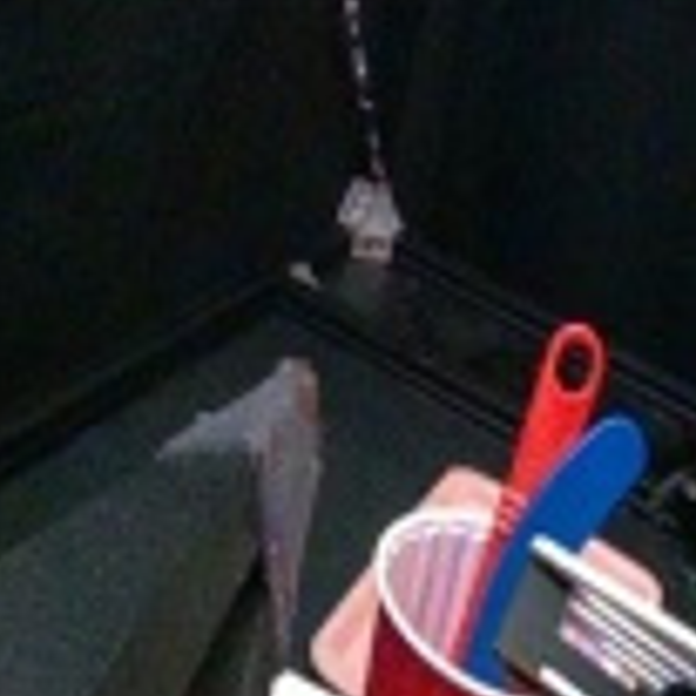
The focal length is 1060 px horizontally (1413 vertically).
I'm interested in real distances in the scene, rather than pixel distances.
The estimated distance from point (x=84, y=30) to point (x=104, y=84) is 0.037 m.
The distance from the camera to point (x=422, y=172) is 1.085 m.
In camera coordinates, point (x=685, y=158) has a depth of 0.966 m.
